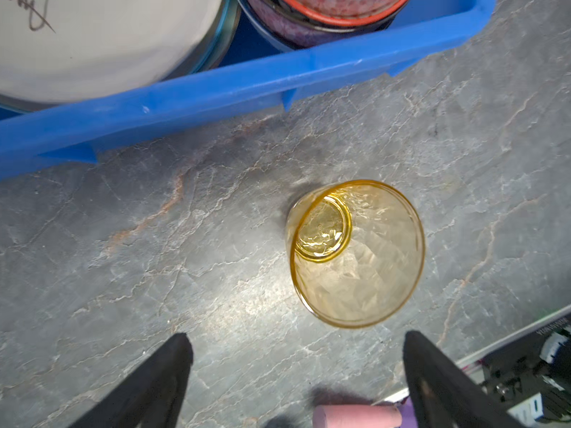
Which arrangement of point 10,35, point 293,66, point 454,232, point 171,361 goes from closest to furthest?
1. point 171,361
2. point 293,66
3. point 10,35
4. point 454,232

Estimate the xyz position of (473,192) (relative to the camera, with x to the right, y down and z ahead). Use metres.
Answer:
(0.199, -0.021, 0.251)

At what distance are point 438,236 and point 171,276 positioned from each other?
0.266 meters

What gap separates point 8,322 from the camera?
0.667ft

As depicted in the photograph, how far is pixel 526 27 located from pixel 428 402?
13.51 inches

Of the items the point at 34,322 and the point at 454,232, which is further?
the point at 454,232

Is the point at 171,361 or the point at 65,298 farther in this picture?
the point at 65,298

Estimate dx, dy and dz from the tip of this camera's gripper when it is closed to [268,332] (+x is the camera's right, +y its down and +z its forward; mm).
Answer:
(-18, 58, 143)

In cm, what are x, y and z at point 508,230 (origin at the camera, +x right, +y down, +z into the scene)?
(24.9, 1.8, 26.4)

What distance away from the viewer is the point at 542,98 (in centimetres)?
24.9

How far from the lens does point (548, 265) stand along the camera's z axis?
28.0 centimetres

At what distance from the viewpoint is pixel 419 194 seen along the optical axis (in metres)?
0.242

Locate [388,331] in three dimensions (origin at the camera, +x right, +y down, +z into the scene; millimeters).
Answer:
(111, 118, 258)

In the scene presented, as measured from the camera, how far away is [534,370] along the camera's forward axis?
0.284 meters

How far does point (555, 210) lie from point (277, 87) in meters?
0.354

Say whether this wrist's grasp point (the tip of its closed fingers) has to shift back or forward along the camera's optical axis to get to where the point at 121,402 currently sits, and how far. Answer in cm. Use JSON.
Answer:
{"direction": "back", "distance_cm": 3.1}

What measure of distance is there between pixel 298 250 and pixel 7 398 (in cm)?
27.0

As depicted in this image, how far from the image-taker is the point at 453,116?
0.775ft

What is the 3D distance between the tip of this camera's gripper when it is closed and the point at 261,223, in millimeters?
136

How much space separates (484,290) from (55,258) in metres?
0.420

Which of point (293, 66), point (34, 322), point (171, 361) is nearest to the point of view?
point (171, 361)

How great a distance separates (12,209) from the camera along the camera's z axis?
19.3 centimetres

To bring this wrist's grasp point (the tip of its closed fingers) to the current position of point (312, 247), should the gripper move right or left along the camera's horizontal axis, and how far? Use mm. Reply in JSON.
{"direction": "right", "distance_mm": 24}

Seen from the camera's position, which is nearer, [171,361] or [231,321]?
[171,361]

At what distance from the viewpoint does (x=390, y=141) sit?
230mm

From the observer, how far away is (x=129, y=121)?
108mm

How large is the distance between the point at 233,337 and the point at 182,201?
0.419 ft
